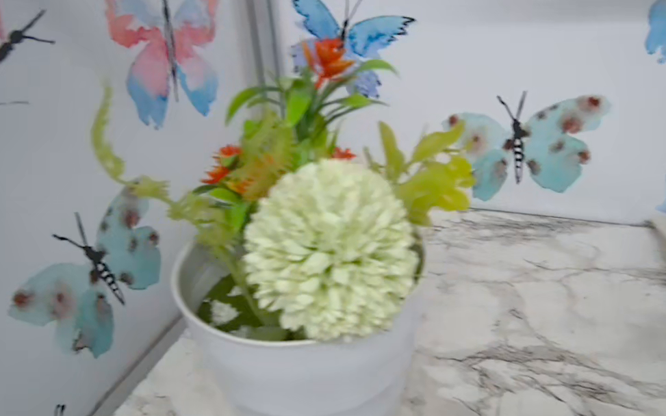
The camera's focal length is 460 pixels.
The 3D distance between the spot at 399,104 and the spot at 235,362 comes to 0.388 m.
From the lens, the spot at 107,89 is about 0.388 m away.
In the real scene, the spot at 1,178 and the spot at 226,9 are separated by 0.300 m, point to point.
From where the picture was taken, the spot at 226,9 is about 0.525 m away.
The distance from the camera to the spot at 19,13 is 0.320 m.
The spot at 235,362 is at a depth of 0.191 m.
